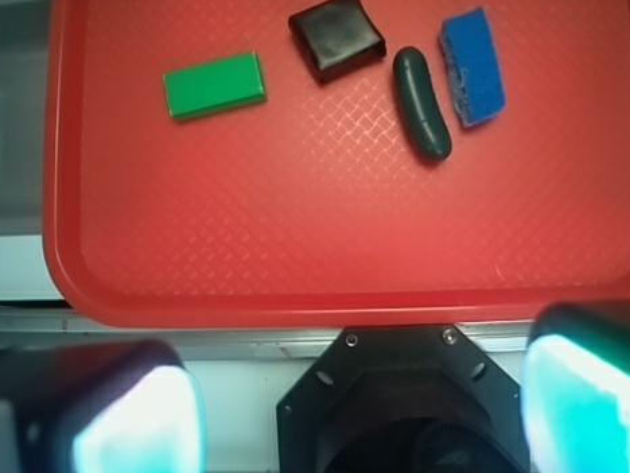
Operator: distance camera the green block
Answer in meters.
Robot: 0.278 metres
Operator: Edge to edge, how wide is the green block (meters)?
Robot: 0.032 metres
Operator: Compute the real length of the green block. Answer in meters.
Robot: 0.062 metres
